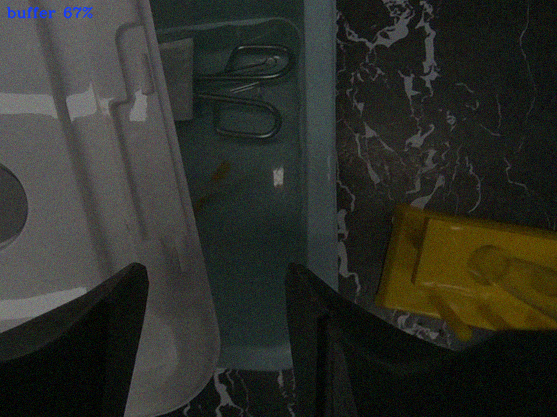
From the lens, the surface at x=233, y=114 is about 12.9 inches away.
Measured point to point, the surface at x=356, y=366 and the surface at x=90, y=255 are 4.9 inches apart.
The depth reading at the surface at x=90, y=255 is 6.1 inches.
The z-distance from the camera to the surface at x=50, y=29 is 5.6 inches.
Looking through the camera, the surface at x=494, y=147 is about 12.4 inches away.
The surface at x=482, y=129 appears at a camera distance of 12.4 inches.
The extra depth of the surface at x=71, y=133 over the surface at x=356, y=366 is 3.3 inches.
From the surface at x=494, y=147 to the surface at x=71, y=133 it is 11.1 inches.
